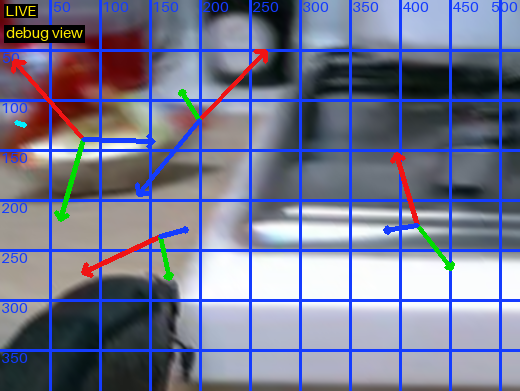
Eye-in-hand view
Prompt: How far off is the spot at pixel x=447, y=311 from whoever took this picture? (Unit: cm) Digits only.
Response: 24.9

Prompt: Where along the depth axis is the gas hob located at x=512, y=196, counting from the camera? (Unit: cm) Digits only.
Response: 31.5

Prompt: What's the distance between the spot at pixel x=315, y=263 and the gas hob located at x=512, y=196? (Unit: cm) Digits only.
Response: 10.2

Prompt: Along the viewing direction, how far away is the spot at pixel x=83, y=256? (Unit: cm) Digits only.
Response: 28.8

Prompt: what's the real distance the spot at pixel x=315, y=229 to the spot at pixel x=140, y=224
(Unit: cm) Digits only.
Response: 7.7

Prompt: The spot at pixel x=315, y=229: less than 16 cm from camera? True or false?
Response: false

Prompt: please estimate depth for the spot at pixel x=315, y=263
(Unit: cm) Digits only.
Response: 28.1

